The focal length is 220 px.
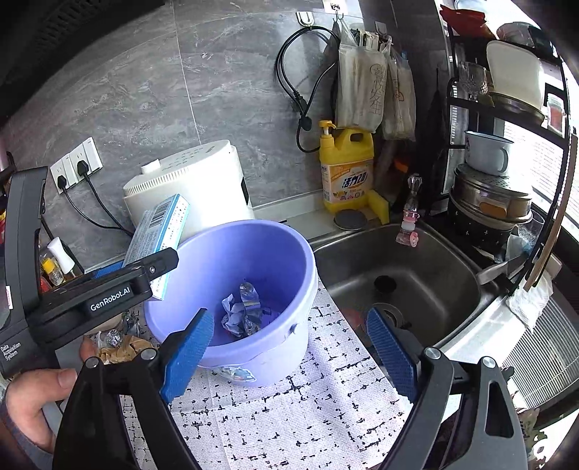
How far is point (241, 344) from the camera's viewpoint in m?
0.16

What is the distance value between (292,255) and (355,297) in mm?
342

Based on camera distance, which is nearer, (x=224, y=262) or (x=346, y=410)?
(x=346, y=410)

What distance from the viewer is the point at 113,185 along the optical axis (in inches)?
16.12

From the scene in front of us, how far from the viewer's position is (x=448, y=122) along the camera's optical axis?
38.7 centimetres

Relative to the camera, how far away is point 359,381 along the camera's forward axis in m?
0.25

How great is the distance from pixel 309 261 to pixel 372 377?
0.625 feet

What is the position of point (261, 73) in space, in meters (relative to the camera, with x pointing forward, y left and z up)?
(0.385, 0.064, 0.392)

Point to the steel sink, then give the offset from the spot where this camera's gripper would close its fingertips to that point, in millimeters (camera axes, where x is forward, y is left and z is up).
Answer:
[398,274], offset (422, -294, -37)

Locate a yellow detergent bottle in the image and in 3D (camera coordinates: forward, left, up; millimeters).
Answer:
(345, 169), at (499, -135, 188)

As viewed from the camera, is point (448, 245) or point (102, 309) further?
point (448, 245)

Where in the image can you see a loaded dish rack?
[499, 181]

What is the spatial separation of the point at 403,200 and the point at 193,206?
524 mm

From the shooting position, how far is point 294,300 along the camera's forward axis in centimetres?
18.1

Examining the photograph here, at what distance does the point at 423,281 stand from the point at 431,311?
0.09m

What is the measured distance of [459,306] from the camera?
1.239 ft

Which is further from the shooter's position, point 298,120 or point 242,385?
point 298,120

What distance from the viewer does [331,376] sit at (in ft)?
0.86

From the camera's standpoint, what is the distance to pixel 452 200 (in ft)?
1.34

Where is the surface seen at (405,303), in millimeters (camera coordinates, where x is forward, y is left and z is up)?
(504, -297, -142)
